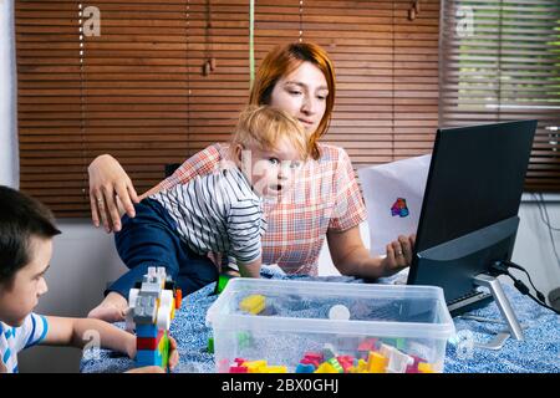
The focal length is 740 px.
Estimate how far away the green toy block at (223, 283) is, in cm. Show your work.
Opposite edges: (231, 275), (215, 294)
True size ~ 4.9 cm
Size in pixels = sqrt((231 - 215)**2 + (294 - 275)**2) = 25 px
Distance = focal length * true size / size in pixels = 740 * 4.9 / 25 = 145.0 cm
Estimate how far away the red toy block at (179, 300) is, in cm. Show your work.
Opposite edges: (178, 287), (178, 309)
True size ~ 3.2 cm
Size in pixels = 309 - 287 = 22 px
Distance = focal length * true size / size in pixels = 740 * 3.2 / 22 = 107.6 cm
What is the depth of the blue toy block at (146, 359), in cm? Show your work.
Opposite edges: (134, 359), (161, 358)
True size ~ 3.4 cm
Size in pixels = sqrt((161 - 134)**2 + (359 - 358)**2) = 27 px
Distance = focal length * true size / size in pixels = 740 * 3.4 / 27 = 93.2 cm
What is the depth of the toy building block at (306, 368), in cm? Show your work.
Opposite edges: (296, 368), (315, 368)
True size ~ 2.3 cm
Size in pixels = 315 - 296 = 19 px
Distance = focal length * true size / size in pixels = 740 * 2.3 / 19 = 89.6 cm
